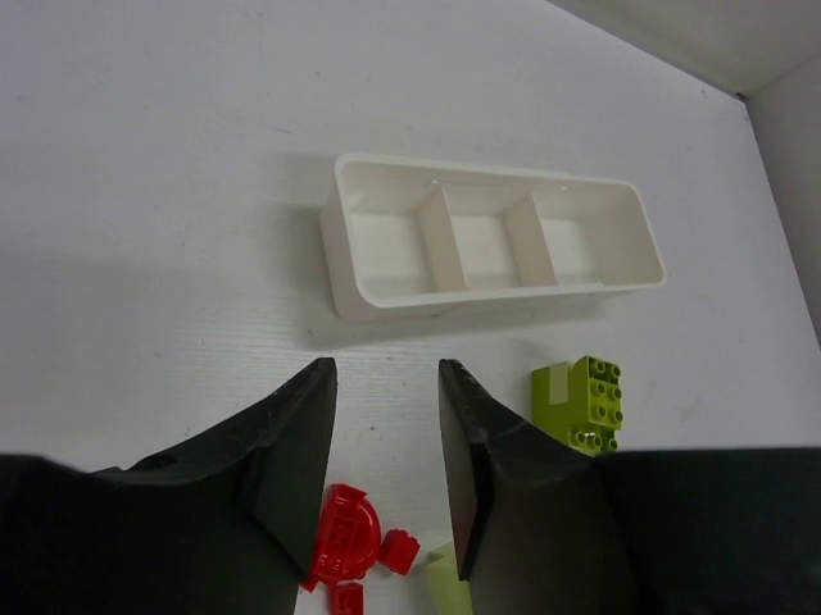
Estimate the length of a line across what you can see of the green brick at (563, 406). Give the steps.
Physical span ≈ 6.5 cm
Opposite edges: (531, 406), (621, 406)
Span in the image = 621 - 531 = 90 px
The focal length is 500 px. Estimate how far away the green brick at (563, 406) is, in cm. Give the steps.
Depth = focal length * physical span / span in the image = 500 * 6.5 / 90 = 36.1 cm
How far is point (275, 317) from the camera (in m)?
0.312
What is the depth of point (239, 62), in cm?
35.3
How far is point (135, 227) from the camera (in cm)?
28.8
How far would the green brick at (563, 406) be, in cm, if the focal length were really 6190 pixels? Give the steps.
Depth = focal length * physical span / span in the image = 6190 * 6.5 / 90 = 447.1 cm
